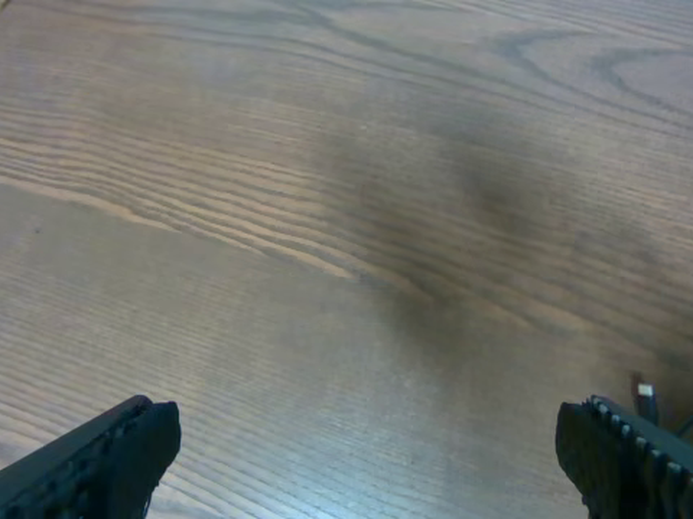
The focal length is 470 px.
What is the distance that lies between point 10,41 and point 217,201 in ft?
1.03

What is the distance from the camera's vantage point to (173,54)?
468 millimetres

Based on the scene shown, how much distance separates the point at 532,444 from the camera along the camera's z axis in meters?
0.31

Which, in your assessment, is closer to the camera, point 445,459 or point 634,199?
point 445,459

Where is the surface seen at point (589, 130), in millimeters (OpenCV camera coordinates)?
(206, -110, 386)

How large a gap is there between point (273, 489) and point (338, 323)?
12.0 cm

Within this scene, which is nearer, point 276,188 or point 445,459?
point 445,459

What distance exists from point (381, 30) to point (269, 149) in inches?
6.46

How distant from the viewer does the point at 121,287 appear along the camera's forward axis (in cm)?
38.2

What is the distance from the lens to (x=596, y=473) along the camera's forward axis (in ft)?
0.27

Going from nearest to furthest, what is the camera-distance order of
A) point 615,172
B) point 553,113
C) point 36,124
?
1. point 615,172
2. point 553,113
3. point 36,124

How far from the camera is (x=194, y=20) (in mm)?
482

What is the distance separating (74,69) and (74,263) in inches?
8.36

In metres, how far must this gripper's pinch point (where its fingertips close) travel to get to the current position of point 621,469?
0.05

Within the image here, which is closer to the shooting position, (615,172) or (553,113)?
(615,172)

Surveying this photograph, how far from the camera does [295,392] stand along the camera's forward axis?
33.6 centimetres

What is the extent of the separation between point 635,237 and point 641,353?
9.0cm

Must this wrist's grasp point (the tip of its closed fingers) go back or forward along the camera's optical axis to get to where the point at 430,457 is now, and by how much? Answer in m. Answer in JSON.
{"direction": "forward", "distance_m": 0.215}

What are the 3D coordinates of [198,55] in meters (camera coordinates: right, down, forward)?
(-0.144, -0.200, 0.464)

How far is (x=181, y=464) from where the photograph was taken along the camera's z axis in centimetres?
32.8

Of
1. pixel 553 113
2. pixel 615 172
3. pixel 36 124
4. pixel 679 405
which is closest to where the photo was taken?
pixel 679 405

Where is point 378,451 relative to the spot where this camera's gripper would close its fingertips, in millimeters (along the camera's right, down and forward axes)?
(18, 97, 221)

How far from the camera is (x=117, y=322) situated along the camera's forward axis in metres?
0.37

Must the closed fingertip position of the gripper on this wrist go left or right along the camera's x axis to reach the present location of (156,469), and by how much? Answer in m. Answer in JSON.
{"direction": "left", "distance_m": 0.042}

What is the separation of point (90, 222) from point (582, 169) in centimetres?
41.4

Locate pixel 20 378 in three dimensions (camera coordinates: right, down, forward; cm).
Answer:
(-24.6, 9.0, 36.4)

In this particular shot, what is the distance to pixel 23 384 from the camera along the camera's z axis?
14.26 inches
